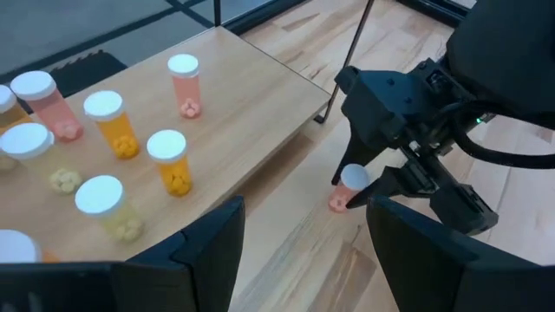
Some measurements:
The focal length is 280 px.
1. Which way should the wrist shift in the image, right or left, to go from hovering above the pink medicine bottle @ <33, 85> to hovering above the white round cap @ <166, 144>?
right
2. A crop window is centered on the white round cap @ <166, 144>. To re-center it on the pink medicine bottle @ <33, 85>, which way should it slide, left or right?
left
